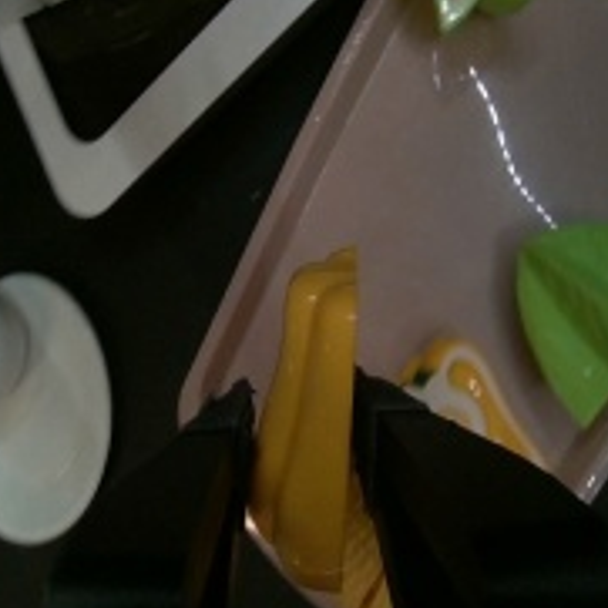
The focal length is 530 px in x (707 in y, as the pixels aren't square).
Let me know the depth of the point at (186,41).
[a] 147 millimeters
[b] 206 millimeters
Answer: [b]
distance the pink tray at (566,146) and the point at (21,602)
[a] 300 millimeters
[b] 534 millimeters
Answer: [a]
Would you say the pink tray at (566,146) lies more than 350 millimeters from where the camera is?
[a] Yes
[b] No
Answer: [b]
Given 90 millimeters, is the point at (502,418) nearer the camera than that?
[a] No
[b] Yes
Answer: [a]
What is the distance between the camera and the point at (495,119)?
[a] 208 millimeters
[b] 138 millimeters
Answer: [a]
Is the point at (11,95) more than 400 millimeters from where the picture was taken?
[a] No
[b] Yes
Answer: [a]
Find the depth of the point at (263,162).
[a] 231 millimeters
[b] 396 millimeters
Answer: [a]
